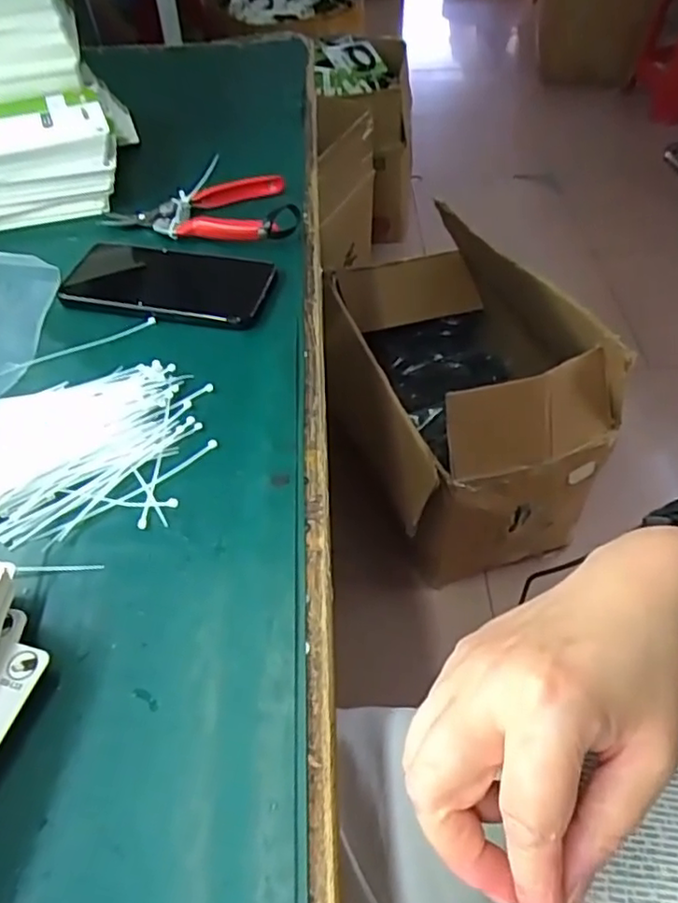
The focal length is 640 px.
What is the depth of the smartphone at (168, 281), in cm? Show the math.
Edges: (70, 273), (268, 297)
Physical span across the view ≈ 15.5 cm
Span in the image = √((268 − 70)² + (297 − 273)²) = 199 px
Distance = focal length × physical span ÷ span in the image = 640 × 15.5 ÷ 199 = 49.8 cm
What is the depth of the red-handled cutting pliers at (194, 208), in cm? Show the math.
Edges: (106, 220), (284, 189)
Physical span across the view ≈ 15.8 cm
Span in the image = √((284 − 106)² + (220 − 189)²) = 181 px
Distance = focal length × physical span ÷ span in the image = 640 × 15.8 ÷ 181 = 55.9 cm
